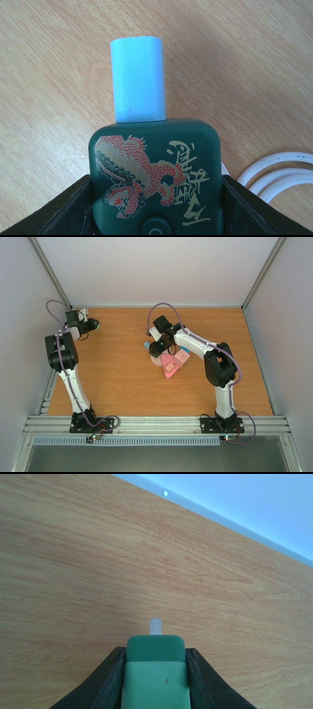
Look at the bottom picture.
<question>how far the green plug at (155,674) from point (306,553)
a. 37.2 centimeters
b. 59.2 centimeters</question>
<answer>a</answer>
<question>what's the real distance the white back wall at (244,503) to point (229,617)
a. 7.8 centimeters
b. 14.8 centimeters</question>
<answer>b</answer>
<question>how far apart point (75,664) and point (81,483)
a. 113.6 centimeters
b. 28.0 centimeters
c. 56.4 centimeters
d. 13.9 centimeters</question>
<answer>d</answer>
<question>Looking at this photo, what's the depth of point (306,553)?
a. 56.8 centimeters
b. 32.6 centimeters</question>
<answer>b</answer>
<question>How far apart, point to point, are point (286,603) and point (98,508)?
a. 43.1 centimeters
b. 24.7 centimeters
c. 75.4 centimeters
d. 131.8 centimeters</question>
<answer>b</answer>
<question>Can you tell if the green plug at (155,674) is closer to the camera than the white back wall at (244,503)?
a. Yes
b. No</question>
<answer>a</answer>
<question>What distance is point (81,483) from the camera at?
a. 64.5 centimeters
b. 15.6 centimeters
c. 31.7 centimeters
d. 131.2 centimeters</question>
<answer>b</answer>
